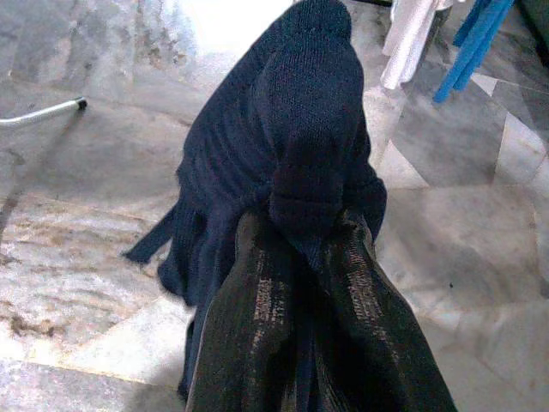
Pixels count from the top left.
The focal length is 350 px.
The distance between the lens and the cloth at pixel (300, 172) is 7.6 cm.
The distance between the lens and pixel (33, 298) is 66.6 cm.
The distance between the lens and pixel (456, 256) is 86.2 cm.
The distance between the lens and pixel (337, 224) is 8.1 cm.
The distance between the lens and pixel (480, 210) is 93.4 cm.
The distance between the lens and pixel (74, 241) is 72.9 cm.
